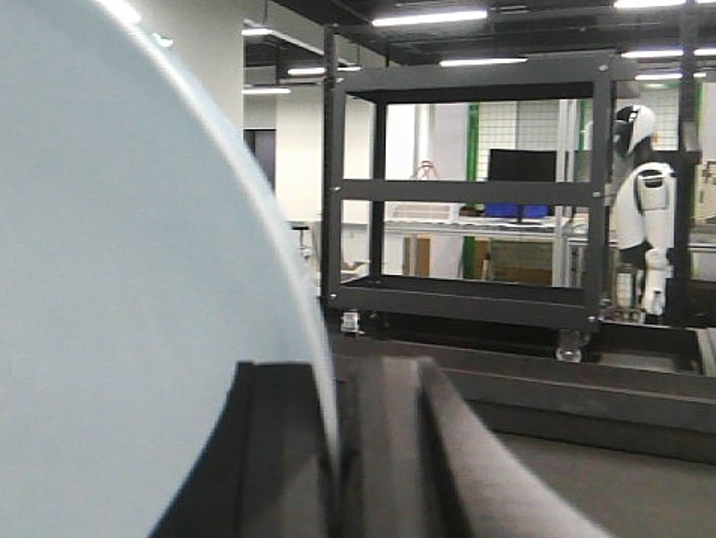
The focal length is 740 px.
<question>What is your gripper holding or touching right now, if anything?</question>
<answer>Apparently a pale, round-edged object like a plate</answer>
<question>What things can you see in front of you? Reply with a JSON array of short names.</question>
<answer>["pale round-edged object", "dark gripper fingers", "dark metal rack on casters", "white and black humanoid robot", "black monitor", "long work table", "ceiling lights"]</answer>
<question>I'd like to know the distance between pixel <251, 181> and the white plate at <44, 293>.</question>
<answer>5.8 centimeters.</answer>
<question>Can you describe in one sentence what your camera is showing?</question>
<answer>A large, pale, smooth object with a curved edge fills the left side of the view, and behind it is an indoor workspace with a dark metal rack on casters, a white and black humanoid robot, and ceiling lights.</answer>
